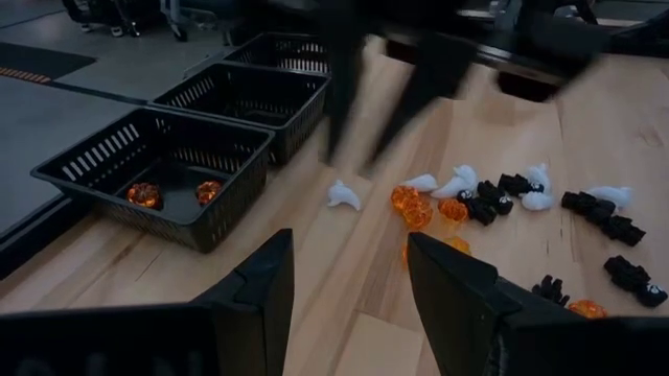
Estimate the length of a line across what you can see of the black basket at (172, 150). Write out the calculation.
Real span ≈ 15.1 cm
Edges: (87, 138), (255, 198)
Span in pixels = √((255 - 87)² + (198 - 138)²) = 178 px
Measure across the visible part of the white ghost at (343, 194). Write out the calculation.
Real span ≈ 2.5 cm
Edges: (328, 192), (357, 196)
Span in pixels = √((357 - 328)² + (196 - 192)²) = 29 px
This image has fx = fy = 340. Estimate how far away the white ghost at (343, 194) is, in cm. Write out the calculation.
Depth = focal length · real span / span in pixels = 340 · 2.5 / 29 = 29.3 cm
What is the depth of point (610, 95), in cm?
40.6
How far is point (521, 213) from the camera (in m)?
0.27
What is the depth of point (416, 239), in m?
0.10
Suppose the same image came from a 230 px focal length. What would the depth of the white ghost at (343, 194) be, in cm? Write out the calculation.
Depth = focal length · real span / span in pixels = 230 · 2.5 / 29 = 19.8 cm
